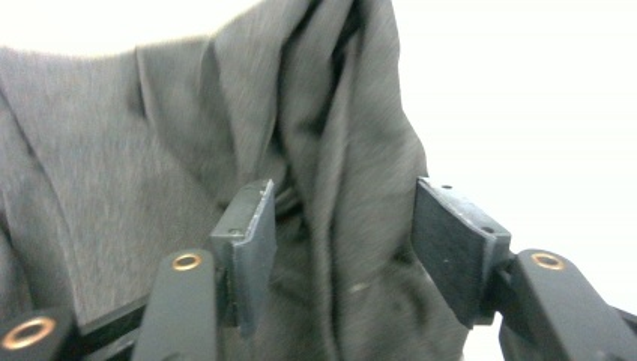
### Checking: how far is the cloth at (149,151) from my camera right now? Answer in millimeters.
170 mm

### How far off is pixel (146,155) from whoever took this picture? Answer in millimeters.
169 mm

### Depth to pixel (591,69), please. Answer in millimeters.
312 mm

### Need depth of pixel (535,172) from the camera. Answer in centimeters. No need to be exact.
26 cm

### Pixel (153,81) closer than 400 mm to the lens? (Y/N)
Y

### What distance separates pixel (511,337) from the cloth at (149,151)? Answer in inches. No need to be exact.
7 in

